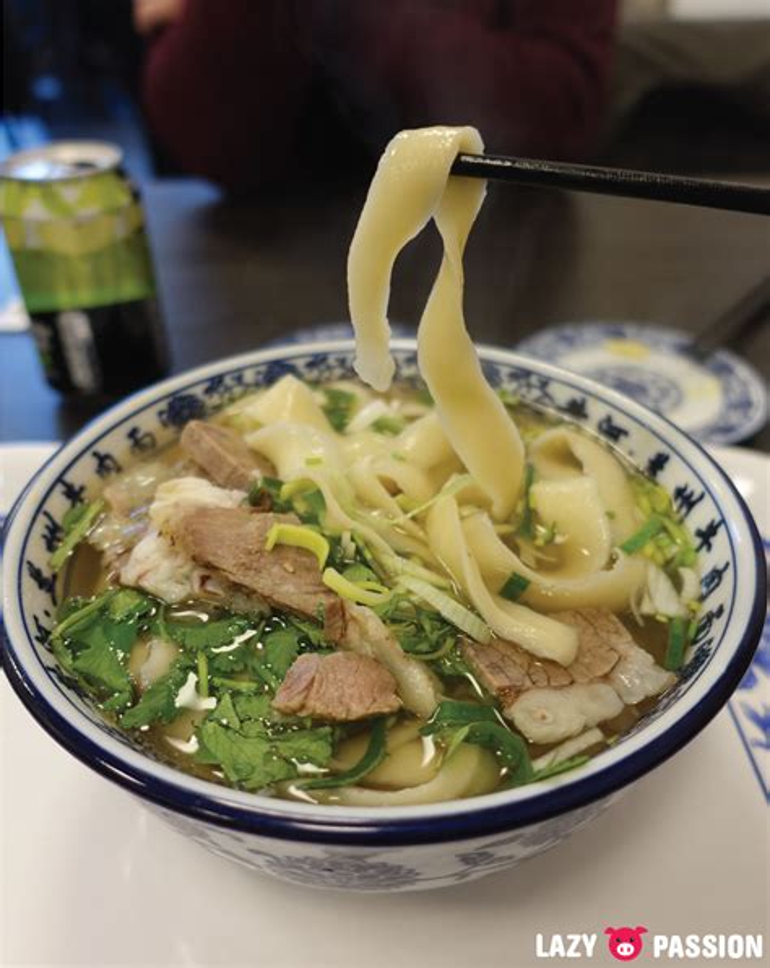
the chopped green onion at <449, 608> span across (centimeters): 0.6
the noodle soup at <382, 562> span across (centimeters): 18.7
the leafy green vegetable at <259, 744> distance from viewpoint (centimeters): 33.7
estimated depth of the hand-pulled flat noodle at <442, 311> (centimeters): 38.1
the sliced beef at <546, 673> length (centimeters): 4.4
